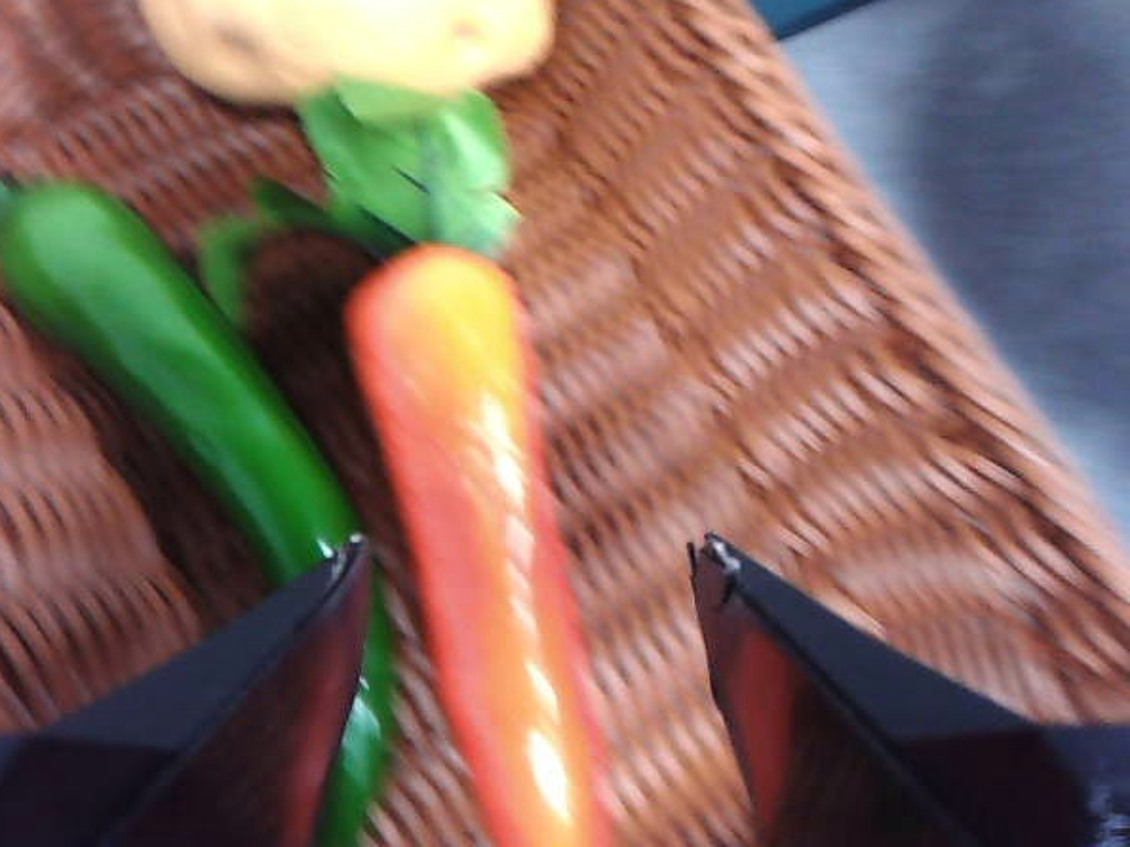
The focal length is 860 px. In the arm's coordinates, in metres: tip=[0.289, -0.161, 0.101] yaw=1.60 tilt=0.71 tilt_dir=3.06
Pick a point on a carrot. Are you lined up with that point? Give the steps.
Carrot: pixel (474, 526)
Going straight down, the gripper lands at: (517, 628)
Offset right in the picture ≈ -0.008 m
Offset up in the picture ≈ 0.020 m
Picture right, in the arm's axes = (cos(yaw), sin(yaw)) = (cos(1.60), sin(1.60)) = (-0.029, 1.000)
Picture up, in the arm's axes = (-sin(yaw), cos(yaw)) = (-1.000, -0.029)
Move = offset right * picture right + offset up * picture up = -0.008 * (-0.029, 1.000) + 0.020 * (-1.000, -0.029) = (-0.020, -0.009) m
Goal = tip + move = (0.289, -0.161) + (-0.020, -0.009) = (0.269, -0.170) m
Length of the move = sqrt((-0.020)^2 + (-0.009)^2) = 0.022 m
Lined up (within 0.02 m)? 0.022 >= 0.02, so no
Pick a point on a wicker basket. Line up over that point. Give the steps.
Wicker basket: pixel (769, 450)
Going straight down, the gripper lands at: (517, 628)
Offset right in the picture ≈ 0.063 m
Offset up in the picture ≈ 0.044 m
Picture right, in the arm's axes = (cos(yaw), sin(yaw)) = (cos(1.60), sin(1.60)) = (-0.029, 1.000)
Picture up, in the arm's axes = (-sin(yaw), cos(yaw)) = (-1.000, -0.029)
Move = offset right * picture right + offset up * picture up = 0.063 * (-0.029, 1.000) + 0.044 * (-1.000, -0.029) = (-0.046, 0.062) m
Goal = tip + move = (0.289, -0.161) + (-0.046, 0.062) = (0.243, -0.099) m
Length of the move = sqrt((-0.046)^2 + 0.062^2) = 0.077 m
Lined up to begin with (within 0.02 m)? 0.077 >= 0.02, so no
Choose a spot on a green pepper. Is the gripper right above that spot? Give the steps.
Green pepper: pixel (162, 372)
Going straight down, the gripper lands at: (517, 628)
Offset right in the picture ≈ -0.074 m
Offset up in the picture ≈ 0.051 m
Picture right, in the arm's axes = (cos(yaw), sin(yaw)) = (cos(1.60), sin(1.60)) = (-0.029, 1.000)
Picture up, in the arm's axes = (-sin(yaw), cos(yaw)) = (-1.000, -0.029)
Move = offset right * picture right + offset up * picture up = -0.074 * (-0.029, 1.000) + 0.051 * (-1.000, -0.029) = (-0.049, -0.075) m
Goal = tip + move = (0.289, -0.161) + (-0.049, -0.075) = (0.240, -0.236) m
Length of the move = sqrt((-0.049)^2 + (-0.075)^2) = 0.090 m
Lined up (within 0.02 m)? 0.090 >= 0.02, so no
